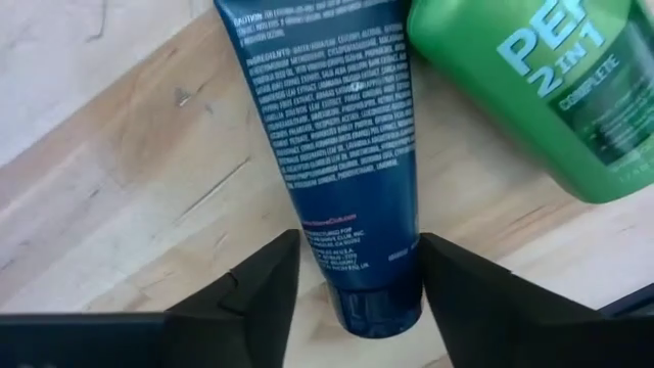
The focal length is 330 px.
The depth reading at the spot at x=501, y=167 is 11.3 centimeters.
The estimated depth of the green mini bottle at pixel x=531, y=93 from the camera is 7.5 centimeters.
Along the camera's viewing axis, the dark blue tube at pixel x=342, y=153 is 7.9 centimeters out.
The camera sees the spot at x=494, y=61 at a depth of 7.1 centimeters.
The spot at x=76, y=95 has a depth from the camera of 8.4 centimeters.
